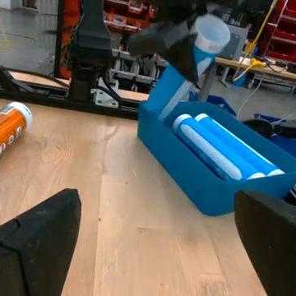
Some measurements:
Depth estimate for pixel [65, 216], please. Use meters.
About 0.083 m

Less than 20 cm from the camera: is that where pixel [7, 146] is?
Nope

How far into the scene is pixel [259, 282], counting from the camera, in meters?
About 0.292 m

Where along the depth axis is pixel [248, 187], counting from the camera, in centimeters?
About 35.9 cm

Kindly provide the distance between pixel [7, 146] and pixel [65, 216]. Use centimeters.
About 33.8 cm

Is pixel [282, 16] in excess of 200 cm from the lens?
Yep

